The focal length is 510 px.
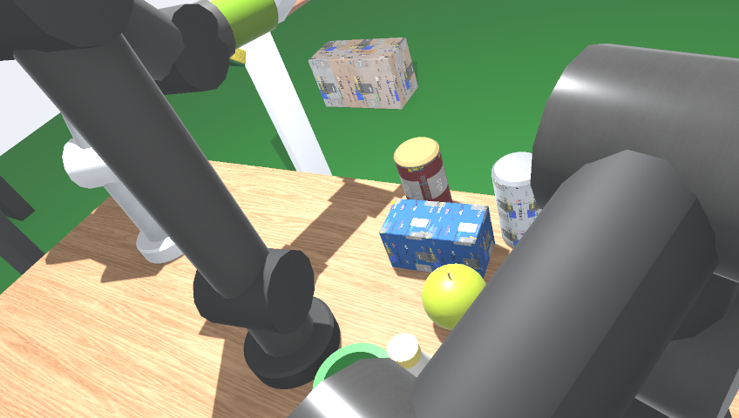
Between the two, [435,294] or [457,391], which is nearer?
[457,391]

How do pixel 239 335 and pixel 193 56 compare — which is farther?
pixel 239 335

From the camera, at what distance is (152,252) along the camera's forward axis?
869mm

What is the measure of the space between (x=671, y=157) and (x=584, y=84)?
0.060 metres

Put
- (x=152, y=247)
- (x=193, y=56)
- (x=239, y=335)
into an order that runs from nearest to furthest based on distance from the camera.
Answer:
(x=193, y=56) < (x=239, y=335) < (x=152, y=247)

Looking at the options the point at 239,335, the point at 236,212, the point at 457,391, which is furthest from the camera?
the point at 239,335

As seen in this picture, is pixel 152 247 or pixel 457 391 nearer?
pixel 457 391

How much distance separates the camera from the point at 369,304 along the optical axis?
0.693 meters

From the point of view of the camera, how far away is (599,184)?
0.244 metres

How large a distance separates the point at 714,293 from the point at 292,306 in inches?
15.91

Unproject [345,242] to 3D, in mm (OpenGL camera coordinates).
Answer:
(-38, -53, -796)

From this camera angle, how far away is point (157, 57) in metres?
0.498

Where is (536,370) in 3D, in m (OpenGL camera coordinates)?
(0.069, -0.067, -0.209)

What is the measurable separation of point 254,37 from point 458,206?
0.344 meters

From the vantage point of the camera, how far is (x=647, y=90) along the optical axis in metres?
0.247

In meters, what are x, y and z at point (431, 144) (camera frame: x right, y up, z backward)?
(0.088, 0.091, -0.712)

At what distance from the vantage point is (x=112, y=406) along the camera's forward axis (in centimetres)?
69.2

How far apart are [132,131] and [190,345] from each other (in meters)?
0.427

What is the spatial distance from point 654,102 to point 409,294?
1.577 ft

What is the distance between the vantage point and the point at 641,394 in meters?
0.352

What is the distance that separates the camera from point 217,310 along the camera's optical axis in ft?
1.853

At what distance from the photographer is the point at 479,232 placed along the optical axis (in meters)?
0.636

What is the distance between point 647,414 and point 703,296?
0.494 ft
